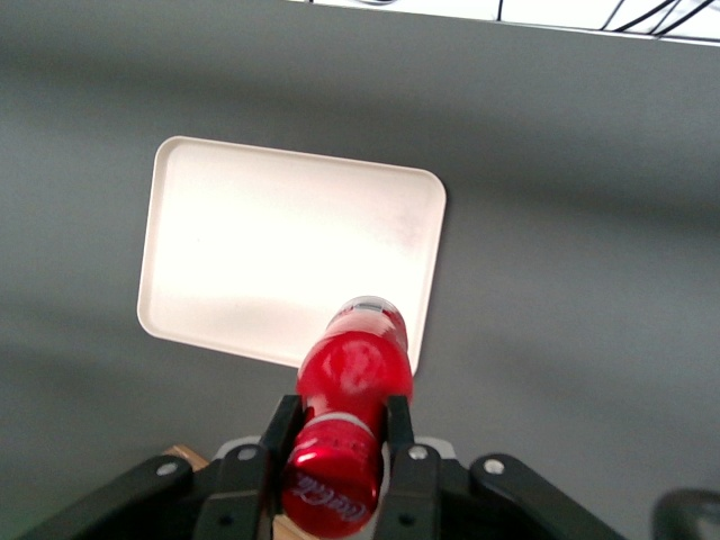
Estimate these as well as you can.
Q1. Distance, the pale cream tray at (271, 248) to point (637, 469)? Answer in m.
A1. 0.511 meters

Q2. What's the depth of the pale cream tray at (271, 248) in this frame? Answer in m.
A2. 0.550 meters

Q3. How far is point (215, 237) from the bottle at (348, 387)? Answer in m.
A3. 0.462 meters

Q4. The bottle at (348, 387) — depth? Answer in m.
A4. 0.146 meters

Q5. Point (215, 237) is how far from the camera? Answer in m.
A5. 0.560 meters

